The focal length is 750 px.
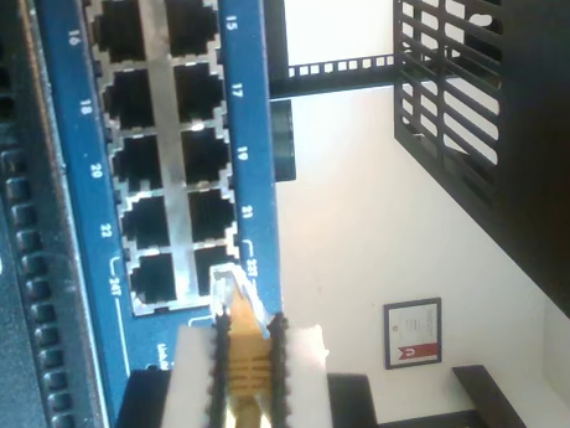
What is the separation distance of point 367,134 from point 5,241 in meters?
2.88

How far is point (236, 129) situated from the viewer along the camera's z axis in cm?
15.9

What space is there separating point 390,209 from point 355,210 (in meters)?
0.15

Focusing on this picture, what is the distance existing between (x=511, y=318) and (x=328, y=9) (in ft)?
6.04

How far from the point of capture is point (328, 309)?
3.33 m

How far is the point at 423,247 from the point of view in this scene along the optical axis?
3.30 metres

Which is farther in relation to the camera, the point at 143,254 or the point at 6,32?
the point at 143,254

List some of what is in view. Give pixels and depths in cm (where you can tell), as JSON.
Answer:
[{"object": "blue switch", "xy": [149, 107], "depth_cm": 15.4}, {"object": "yellow cable", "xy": [244, 371]}]

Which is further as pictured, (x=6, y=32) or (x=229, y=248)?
(x=229, y=248)

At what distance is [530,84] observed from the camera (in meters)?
0.37

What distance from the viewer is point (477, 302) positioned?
142.27 inches

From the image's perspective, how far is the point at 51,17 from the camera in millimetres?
142

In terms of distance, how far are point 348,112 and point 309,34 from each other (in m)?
0.38

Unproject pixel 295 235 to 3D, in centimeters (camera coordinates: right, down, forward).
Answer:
(4.3, 8.6, 309.7)

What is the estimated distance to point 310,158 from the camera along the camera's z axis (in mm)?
2974

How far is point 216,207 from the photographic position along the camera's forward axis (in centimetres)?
16.6

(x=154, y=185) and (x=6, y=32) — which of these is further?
(x=154, y=185)

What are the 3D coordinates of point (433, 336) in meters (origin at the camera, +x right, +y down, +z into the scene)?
(0.724, 0.599, 3.775)
